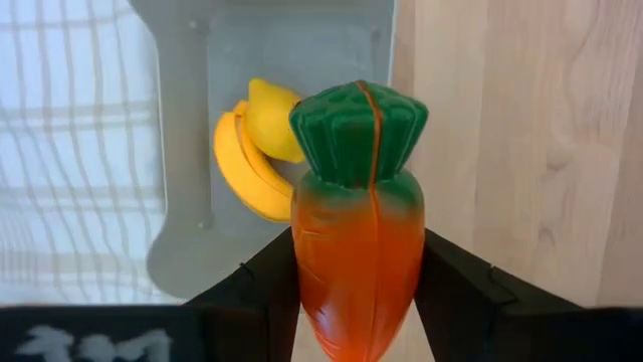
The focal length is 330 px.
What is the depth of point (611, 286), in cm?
23.4
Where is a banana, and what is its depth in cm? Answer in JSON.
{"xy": [262, 189], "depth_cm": 20.8}
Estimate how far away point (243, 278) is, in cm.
6.7
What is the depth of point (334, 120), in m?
0.07
